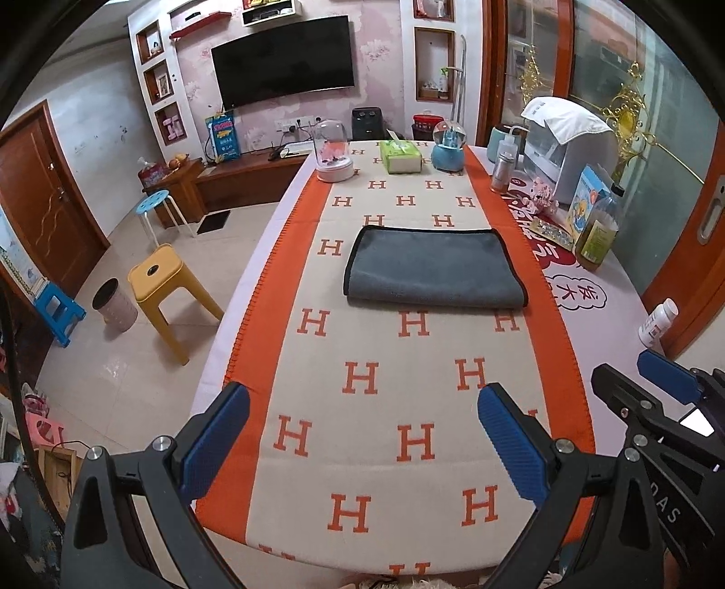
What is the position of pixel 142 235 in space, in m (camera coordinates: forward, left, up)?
(2.115, 2.224, 0.720)

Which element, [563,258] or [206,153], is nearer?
[563,258]

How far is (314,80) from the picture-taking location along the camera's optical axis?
1.571 m

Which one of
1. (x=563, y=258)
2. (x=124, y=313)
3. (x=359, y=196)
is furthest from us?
(x=124, y=313)

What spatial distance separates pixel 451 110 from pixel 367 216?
1800mm

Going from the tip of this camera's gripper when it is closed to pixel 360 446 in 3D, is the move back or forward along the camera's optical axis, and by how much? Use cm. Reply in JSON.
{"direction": "forward", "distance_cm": 17.1}

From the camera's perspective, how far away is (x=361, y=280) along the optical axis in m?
0.426

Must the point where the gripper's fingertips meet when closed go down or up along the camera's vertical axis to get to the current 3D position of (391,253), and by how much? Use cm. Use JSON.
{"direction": "up", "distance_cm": 12.8}

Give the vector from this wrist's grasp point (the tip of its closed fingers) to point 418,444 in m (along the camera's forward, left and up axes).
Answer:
(0.168, -0.069, -0.129)

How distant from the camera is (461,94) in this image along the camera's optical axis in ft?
4.952

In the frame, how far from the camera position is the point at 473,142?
164.3cm

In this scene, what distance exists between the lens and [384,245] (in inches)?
19.88

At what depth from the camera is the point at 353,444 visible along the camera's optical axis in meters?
0.304

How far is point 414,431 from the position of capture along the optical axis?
1.016 feet

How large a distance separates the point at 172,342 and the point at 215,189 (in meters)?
1.492

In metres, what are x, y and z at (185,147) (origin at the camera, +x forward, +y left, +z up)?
(1.888, 1.629, 1.481)

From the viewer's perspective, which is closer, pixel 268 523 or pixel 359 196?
pixel 268 523

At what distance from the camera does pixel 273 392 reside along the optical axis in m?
0.351

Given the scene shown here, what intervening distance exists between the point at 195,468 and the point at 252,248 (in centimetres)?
189.8

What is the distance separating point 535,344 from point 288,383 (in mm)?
368

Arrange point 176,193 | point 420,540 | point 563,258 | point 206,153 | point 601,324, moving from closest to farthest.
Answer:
point 420,540 → point 601,324 → point 563,258 → point 176,193 → point 206,153

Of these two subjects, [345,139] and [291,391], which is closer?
[291,391]

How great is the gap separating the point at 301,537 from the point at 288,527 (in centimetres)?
1.8

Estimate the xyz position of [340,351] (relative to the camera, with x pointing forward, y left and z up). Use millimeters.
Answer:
(387, 30, -62)

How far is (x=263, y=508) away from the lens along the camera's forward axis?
0.252 m

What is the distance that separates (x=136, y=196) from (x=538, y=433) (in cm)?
397.8

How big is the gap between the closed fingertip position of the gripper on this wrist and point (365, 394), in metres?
0.227
